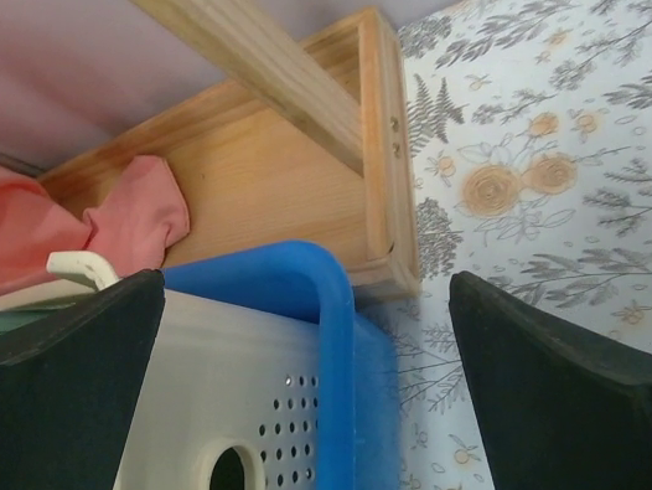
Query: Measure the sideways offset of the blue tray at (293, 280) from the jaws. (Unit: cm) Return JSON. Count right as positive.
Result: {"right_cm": -0.8}
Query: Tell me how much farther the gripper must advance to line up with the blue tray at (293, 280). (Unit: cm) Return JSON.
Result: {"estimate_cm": 5.3}
